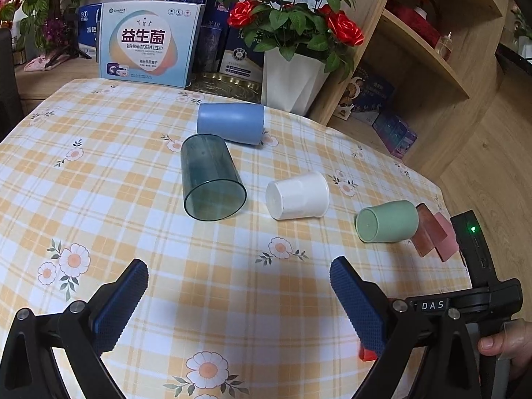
Operator: If you're looking at the blue cup at [238, 122] in the image and want to look at the green cup at [392, 221] next, which way do you shift your gaze, right or left?
[A] left
[B] right
Robot: B
Operator: Would moving the white cup at [298, 196] a bit to the left, as the camera sees it, bring it sideways closer to the green cup at [392, 221]?
[A] no
[B] yes
Robot: A
Operator: Pushing a blind up over this picture from the bottom, which disappears first: the green cup at [392, 221] or the blue cup at [238, 122]?
[A] the blue cup
[B] the green cup
Robot: B
